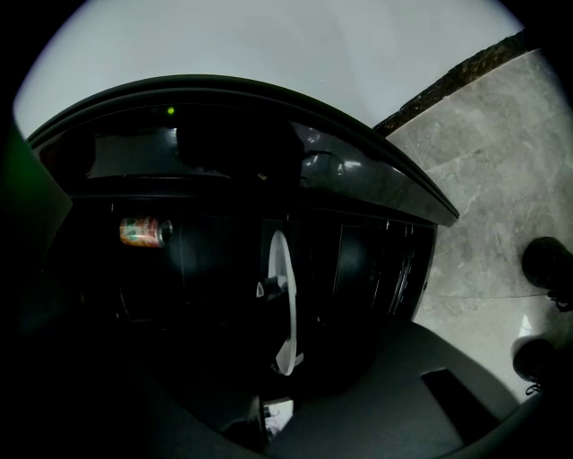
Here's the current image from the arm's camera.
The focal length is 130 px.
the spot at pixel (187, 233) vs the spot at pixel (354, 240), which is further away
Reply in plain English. The spot at pixel (354, 240) is more distant.
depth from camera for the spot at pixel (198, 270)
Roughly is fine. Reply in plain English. It's 11 inches away.
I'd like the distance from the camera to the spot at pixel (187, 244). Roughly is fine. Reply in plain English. I'd say 11 inches.
